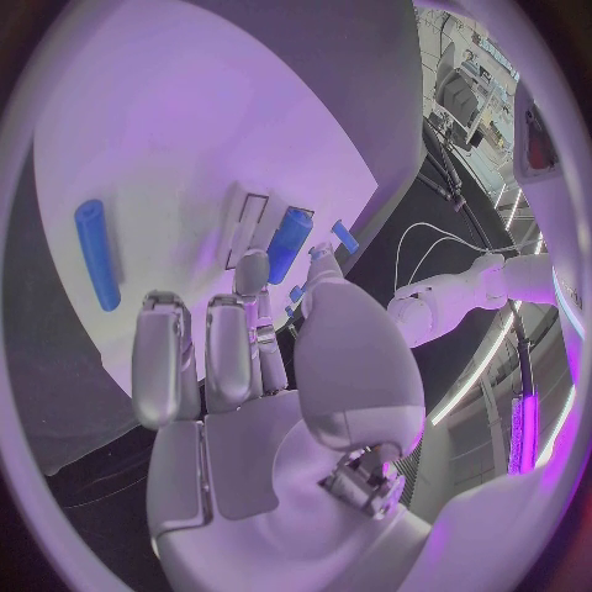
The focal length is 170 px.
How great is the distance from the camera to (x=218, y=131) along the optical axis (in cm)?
6.4

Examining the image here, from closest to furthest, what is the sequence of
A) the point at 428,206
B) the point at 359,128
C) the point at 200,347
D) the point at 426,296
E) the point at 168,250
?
1. the point at 168,250
2. the point at 359,128
3. the point at 200,347
4. the point at 426,296
5. the point at 428,206

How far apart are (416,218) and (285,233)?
67.5 centimetres

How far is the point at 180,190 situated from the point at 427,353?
1.126 metres

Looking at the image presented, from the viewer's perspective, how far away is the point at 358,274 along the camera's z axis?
2.359 ft

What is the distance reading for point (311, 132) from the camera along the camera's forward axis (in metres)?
0.101

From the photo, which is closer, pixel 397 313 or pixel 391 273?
pixel 397 313

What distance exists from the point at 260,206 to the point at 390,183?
35.2 cm

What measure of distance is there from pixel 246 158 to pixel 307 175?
2.53 inches

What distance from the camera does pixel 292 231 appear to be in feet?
0.420

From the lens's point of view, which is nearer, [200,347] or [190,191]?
[190,191]

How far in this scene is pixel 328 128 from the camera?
0.353ft

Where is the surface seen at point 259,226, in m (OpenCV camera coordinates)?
(-0.023, -0.041, 0.119)

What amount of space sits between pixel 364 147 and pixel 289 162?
11.6cm

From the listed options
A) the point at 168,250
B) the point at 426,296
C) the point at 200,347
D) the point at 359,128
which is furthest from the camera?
the point at 426,296

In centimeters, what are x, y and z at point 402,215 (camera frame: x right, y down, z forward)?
(45.3, -26.0, 55.5)

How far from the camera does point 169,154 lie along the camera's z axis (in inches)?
2.16

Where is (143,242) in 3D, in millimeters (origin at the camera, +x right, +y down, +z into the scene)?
(-83, -24, 71)

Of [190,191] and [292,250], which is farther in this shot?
[292,250]

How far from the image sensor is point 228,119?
63 mm

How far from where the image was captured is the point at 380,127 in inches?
5.76

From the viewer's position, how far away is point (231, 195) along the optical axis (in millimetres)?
96

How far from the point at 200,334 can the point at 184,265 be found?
0.096 m
